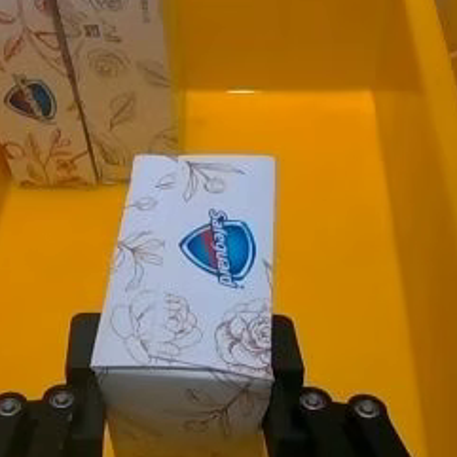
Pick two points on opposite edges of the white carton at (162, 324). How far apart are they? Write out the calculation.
True size: about 3.4 cm
Opposite edges: (102, 323), (270, 327)
Apparent size = sqrt((270 - 102)^2 + (327 - 323)^2) = 168 px
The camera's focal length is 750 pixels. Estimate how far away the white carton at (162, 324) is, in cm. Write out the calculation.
Depth = focal length * true size / apparent size = 750 * 3.4 / 168 = 15.2 cm
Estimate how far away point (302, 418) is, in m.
0.147
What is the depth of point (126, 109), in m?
0.281
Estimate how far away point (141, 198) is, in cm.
16.8
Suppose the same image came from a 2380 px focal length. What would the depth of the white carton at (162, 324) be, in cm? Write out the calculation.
Depth = focal length * true size / apparent size = 2380 * 3.4 / 168 = 48.2 cm
